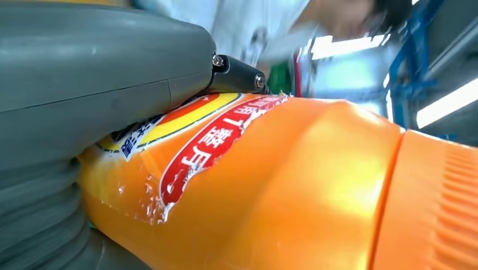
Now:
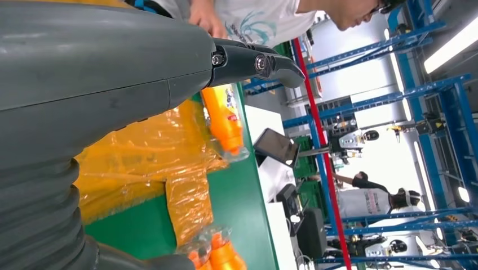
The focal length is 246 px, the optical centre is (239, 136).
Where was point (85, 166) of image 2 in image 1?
hidden
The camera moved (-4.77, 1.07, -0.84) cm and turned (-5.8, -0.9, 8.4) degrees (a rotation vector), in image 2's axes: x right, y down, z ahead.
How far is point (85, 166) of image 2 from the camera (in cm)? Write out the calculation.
In image 1: hidden, so can't triangulate
Depth: about 29.3 cm
